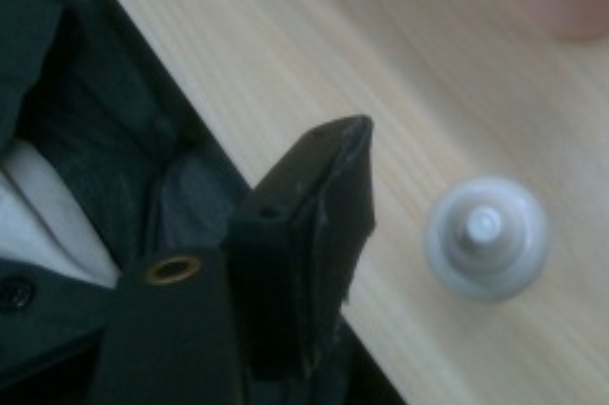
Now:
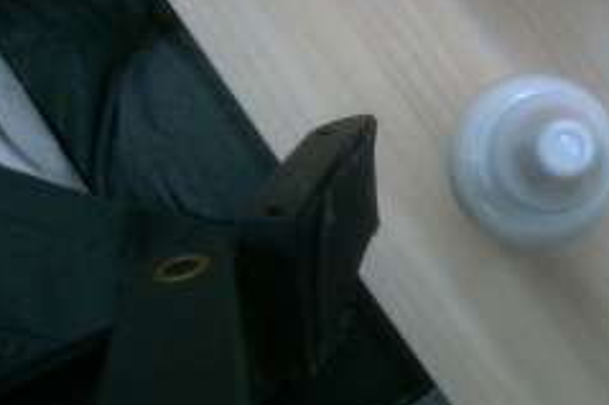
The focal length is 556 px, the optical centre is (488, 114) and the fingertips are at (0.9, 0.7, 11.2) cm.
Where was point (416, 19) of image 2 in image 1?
[403, 135]
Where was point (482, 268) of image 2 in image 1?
[465, 334]
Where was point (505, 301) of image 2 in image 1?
[484, 361]
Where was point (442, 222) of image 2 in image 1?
[430, 297]
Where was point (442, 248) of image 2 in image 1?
[430, 318]
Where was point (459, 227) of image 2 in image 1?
[443, 301]
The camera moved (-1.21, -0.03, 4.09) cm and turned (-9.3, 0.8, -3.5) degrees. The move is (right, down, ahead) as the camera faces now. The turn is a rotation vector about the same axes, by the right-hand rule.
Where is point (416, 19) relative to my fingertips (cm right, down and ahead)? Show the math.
Same point in image 1: (403, 135)
Lens distortion: small
With the camera's turn undone = (403, 135) rotated by (9.3, -0.8, 3.5) degrees = (396, 39)
Shift in x = 396 - 416 = -20 px
Pixels from centre = 396 - 488 = -92 px
Depth = (focal length * move right - pixels from centre * move ahead) / shift = (556 * (-1.21) - (-92) * 4.09) / (-20) = (-672.76 - (-376.28)) / (-20) = -296.48 / (-20) = 14.8 cm
Right of the camera = (x - centre x) * depth / focal length = (416 - 488) * 14.8 / 556 = -1.9 cm
Down from the camera = (y - centre y) * depth / focal length = (19 - 114) * 14.8 / 556 = -2.5 cm
Offset = (right, down, depth) - fingertips = (-1.9, -2.5, 14.8) - (0.9, 0.7, 11.2) = (-2.8, -3.2, 3.6) cm
Between the fingers? no
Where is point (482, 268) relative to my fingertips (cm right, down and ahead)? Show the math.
Same point in image 1: (465, 334)
Lens distortion: small
With the camera's turn undone = (465, 334) rotated by (9.3, -0.8, 3.5) degrees = (448, 233)
Shift in y = 233 - 268 = -35 px
Pixels from centre = 233 - 114 = 119 px
Depth = (focal length * move down - pixels from centre * move ahead) / shift = (556 * (-0.03) - 119 * 4.09) / (-35) = (-16.68 - 486.71) / (-35) = -503.39 / (-35) = 14.4 cm
Right of the camera = (x - centre x) * depth / focal length = (482 - 488) * 14.4 / 556 = -0.2 cm
Down from the camera = (y - centre y) * depth / focal length = (268 - 114) * 14.4 / 556 = 4.0 cm
Offset = (right, down, depth) - fingertips = (-0.2, 4.0, 14.4) - (0.9, 0.7, 11.2) = (-1.1, 3.3, 3.2) cm
Between the fingers? no
